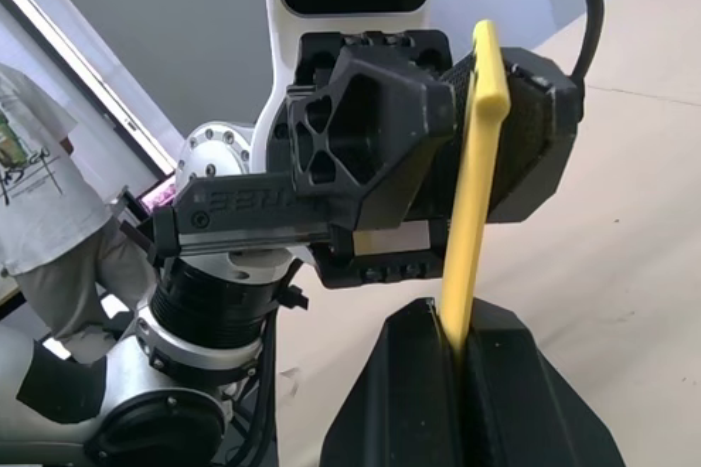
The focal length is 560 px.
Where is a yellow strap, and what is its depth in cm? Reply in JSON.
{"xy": [487, 96], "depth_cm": 6.9}
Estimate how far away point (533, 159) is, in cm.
8.3
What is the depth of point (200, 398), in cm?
29.2
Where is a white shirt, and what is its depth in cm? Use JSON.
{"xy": [3, 166], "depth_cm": 127.5}
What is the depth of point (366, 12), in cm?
15.5
